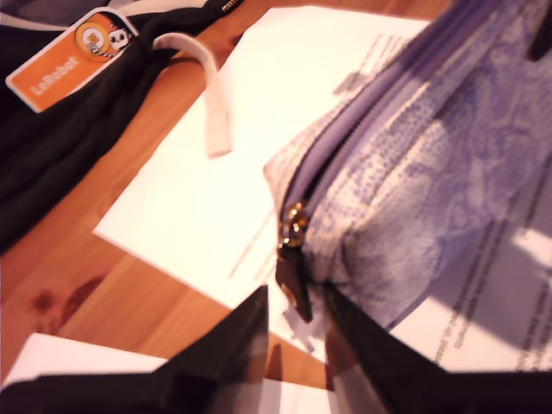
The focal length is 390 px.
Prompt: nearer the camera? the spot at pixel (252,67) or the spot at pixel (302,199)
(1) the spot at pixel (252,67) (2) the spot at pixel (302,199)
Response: 2

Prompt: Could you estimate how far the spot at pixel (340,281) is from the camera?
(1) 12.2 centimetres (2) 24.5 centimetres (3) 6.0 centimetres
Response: 1

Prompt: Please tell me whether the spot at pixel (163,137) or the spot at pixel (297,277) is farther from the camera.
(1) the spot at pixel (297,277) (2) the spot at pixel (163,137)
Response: 2

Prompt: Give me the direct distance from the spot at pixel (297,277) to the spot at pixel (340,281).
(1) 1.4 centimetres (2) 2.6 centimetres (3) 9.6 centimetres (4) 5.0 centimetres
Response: 1

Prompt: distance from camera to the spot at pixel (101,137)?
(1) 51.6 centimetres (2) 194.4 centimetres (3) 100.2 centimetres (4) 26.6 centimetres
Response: 4

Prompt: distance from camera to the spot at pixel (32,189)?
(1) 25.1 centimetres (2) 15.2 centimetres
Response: 1

